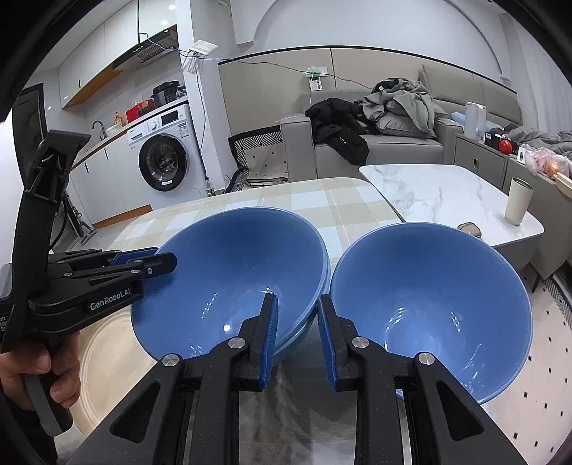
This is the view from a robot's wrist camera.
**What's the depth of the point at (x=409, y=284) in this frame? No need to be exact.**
It's about 0.2 metres away.

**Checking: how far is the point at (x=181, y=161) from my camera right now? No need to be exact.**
The depth is 1.6 metres.

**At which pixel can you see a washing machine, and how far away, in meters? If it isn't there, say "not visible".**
(x=162, y=154), 1.6 metres

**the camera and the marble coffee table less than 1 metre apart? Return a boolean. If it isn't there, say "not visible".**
true

